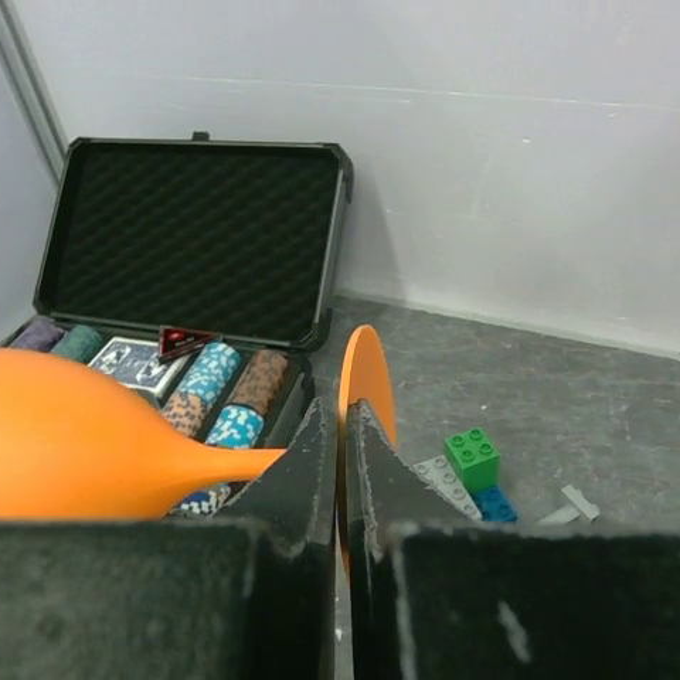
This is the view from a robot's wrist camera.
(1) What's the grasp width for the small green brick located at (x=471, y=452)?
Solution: Around 3.5 centimetres.
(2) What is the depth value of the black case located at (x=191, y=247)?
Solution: Around 64.9 centimetres.
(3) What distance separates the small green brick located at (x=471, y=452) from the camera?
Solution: Around 47.4 centimetres.
